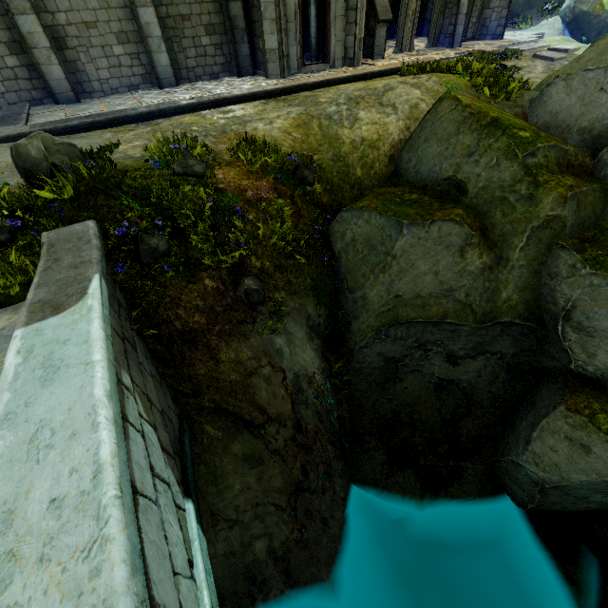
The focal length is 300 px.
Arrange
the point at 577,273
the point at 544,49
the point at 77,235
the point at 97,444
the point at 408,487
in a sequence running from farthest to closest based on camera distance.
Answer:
the point at 544,49 > the point at 408,487 > the point at 577,273 > the point at 77,235 > the point at 97,444

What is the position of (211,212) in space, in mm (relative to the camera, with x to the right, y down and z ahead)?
(-2002, -1981, 6570)

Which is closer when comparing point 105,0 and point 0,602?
point 0,602

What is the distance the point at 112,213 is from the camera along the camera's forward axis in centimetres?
533

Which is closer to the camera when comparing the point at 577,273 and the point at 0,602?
the point at 0,602

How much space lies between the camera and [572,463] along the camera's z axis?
5.96 m

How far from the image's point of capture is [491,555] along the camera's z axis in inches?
359

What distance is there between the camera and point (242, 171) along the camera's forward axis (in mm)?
7207

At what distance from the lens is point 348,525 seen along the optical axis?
27.6 feet

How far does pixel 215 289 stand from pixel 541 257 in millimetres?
6708

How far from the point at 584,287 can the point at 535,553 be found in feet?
24.4

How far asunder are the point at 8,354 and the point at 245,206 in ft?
17.2

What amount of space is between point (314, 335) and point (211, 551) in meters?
5.20

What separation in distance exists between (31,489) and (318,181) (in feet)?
26.3

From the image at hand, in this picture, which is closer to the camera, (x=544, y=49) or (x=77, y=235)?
(x=77, y=235)

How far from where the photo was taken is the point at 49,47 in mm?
9562

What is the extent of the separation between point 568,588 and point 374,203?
34.0 ft

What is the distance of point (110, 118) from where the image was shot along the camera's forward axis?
28.1ft

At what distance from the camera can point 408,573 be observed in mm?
9312

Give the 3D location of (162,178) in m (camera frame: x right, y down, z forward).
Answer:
(-2.93, -2.61, 6.31)

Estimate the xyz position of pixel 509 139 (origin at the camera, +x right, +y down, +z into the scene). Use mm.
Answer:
(4250, -3406, 6281)

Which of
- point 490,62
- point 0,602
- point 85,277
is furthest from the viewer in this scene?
point 490,62

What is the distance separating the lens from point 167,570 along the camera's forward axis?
2.18m
